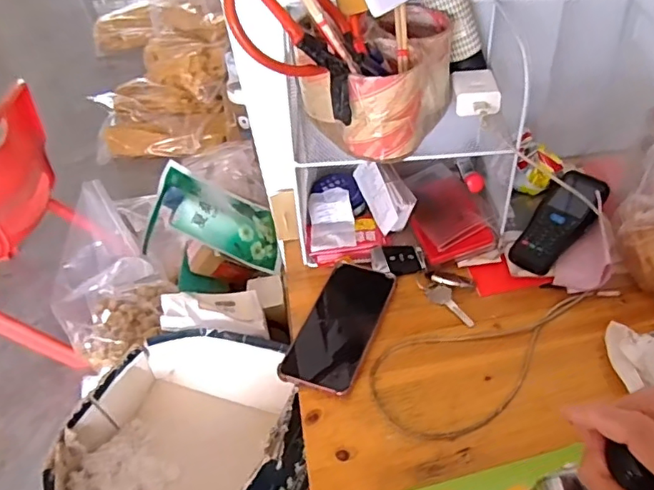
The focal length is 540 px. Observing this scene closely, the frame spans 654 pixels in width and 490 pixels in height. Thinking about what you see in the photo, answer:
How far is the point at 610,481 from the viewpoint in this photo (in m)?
0.26

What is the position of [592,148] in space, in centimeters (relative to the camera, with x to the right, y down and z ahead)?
(38.8, -14.1, 74.5)

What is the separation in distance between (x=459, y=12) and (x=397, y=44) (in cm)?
10.3

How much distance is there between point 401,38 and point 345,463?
40.2 centimetres

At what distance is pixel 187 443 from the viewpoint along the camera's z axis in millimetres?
791

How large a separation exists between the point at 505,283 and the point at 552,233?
82 millimetres

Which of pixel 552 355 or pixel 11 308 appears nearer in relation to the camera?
pixel 552 355

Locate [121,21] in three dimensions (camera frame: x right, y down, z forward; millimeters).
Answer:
(-713, -792, 2080)

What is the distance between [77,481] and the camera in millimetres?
764

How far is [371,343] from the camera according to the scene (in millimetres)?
579

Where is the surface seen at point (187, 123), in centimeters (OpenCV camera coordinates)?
(-38.4, -34.5, 163.0)

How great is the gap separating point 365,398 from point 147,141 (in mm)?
1304

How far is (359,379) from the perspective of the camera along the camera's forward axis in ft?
1.79

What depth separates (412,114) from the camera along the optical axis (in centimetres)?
51.5

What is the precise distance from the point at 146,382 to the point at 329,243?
409mm

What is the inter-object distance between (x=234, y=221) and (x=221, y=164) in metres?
0.17

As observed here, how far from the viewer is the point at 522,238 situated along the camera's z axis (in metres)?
0.61

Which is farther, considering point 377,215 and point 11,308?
point 11,308

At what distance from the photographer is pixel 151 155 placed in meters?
1.65

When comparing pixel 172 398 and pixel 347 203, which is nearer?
pixel 347 203

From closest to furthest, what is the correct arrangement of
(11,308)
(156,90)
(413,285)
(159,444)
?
1. (413,285)
2. (159,444)
3. (11,308)
4. (156,90)

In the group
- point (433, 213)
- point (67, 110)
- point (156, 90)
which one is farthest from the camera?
point (67, 110)

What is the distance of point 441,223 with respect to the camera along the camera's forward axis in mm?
693
